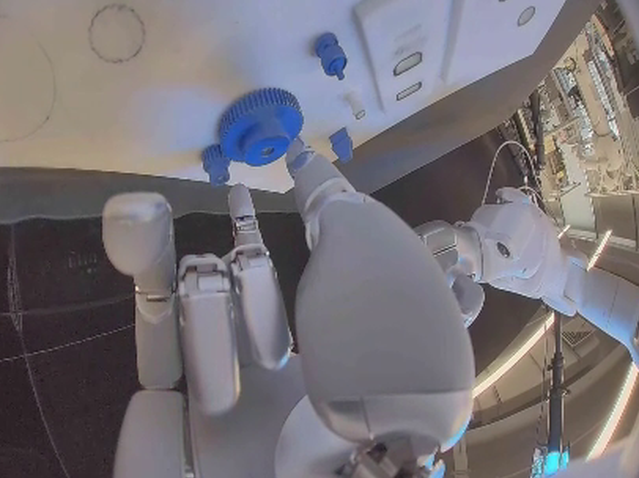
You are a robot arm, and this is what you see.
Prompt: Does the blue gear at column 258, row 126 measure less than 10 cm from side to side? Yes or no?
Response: Yes

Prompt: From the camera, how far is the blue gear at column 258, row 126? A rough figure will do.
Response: Approximately 12 cm.

